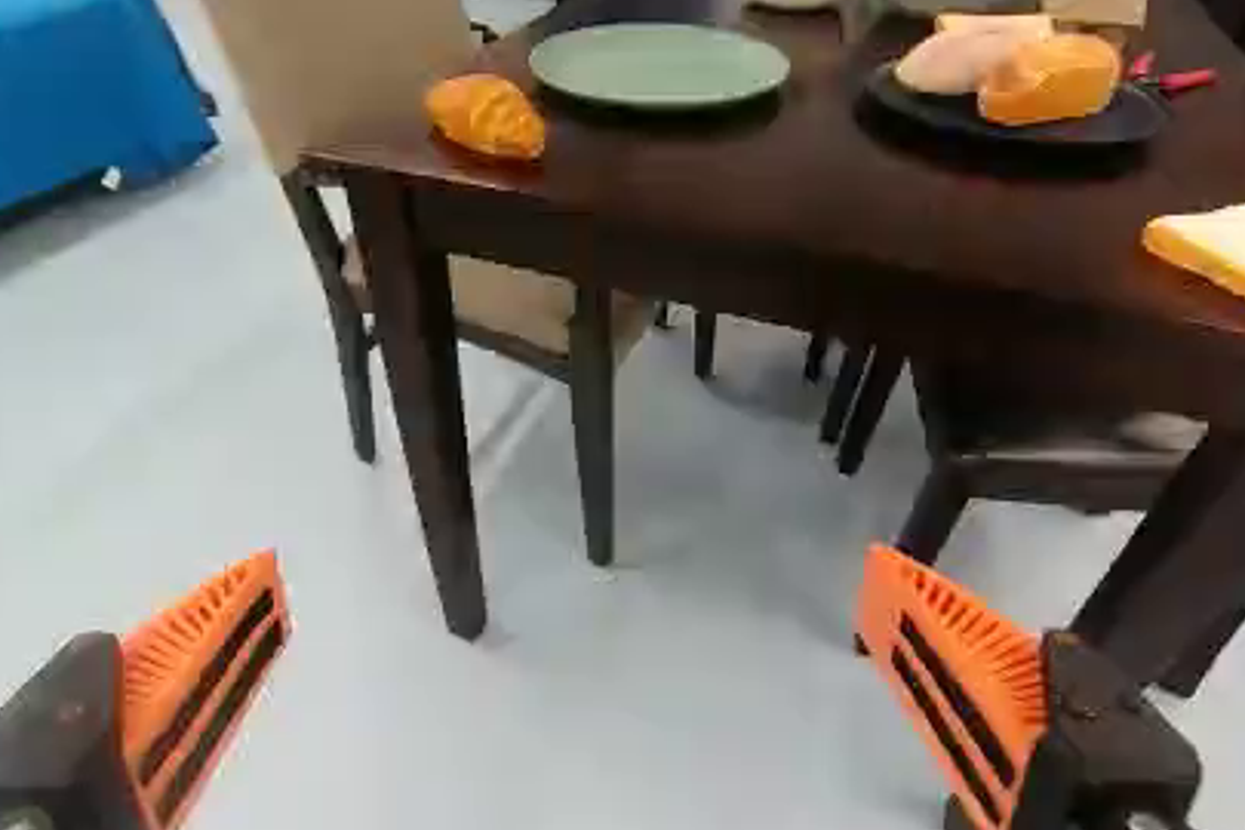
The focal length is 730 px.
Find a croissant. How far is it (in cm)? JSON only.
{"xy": [478, 112], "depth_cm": 57.9}
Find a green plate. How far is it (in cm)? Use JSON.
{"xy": [650, 66], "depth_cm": 75.2}
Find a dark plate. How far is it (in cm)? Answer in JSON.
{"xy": [1135, 118], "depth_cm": 61.8}
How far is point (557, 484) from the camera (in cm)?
126.9
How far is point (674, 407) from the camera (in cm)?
141.7
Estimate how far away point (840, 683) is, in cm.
98.6
